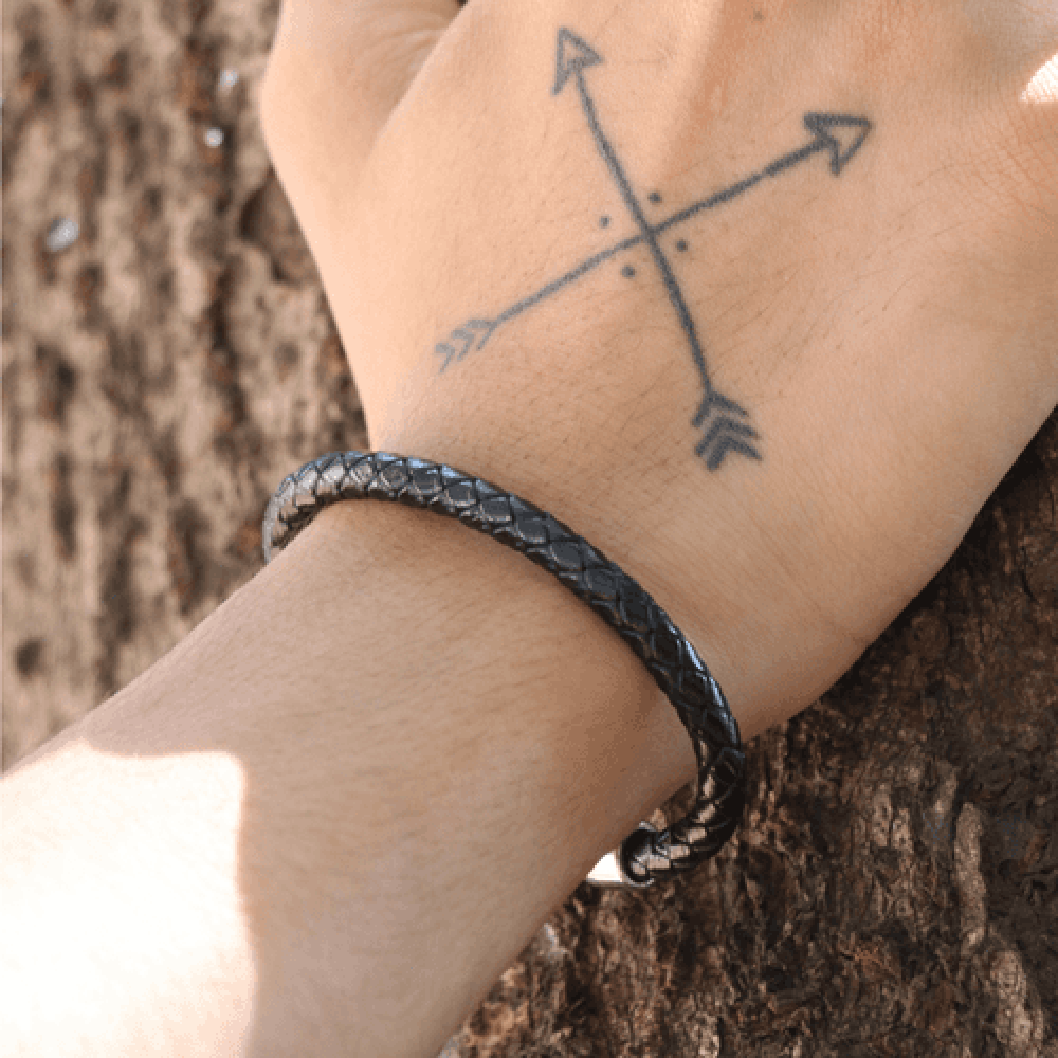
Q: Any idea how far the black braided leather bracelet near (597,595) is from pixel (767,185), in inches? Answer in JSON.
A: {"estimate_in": 2.3}
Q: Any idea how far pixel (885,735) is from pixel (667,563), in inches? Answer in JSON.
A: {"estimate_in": 1.6}
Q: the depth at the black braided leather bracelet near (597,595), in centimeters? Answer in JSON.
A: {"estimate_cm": 18.1}
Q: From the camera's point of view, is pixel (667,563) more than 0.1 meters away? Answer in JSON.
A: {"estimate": true}
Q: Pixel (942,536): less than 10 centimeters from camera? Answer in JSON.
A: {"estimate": false}
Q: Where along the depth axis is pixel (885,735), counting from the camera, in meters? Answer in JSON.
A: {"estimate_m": 0.203}
